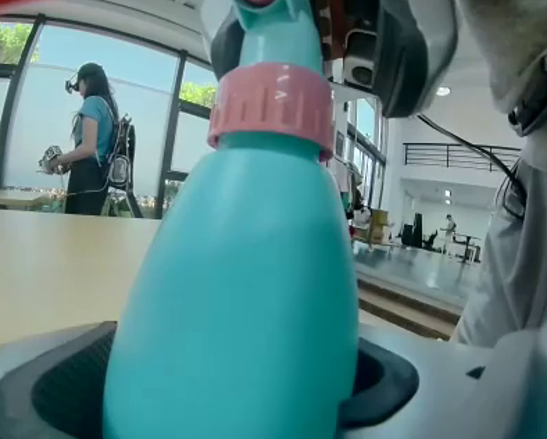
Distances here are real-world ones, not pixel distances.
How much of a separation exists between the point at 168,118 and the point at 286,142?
235.2 centimetres

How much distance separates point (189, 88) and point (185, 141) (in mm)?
627

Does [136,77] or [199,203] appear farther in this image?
[136,77]

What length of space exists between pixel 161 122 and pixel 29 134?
1.327 m

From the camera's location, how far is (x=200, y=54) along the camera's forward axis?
1.917 meters

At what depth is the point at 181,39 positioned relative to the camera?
1.625 metres

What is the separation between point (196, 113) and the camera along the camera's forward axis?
211.3cm

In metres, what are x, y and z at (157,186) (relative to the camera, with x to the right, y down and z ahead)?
(-1.203, -0.356, 1.958)

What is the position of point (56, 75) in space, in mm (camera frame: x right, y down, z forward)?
(-1861, -1385, 1009)

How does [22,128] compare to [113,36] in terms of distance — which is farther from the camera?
[113,36]

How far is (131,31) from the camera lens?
1330 millimetres

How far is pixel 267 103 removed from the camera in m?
0.097

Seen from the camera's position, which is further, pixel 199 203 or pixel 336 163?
pixel 336 163

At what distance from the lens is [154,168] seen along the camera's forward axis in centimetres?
190.8

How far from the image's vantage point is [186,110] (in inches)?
79.81

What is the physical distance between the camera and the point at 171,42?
1.634 metres

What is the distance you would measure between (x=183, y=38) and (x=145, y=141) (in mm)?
1175

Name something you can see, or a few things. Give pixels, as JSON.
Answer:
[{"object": "pink ribbed screw collar", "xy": [271, 109]}]
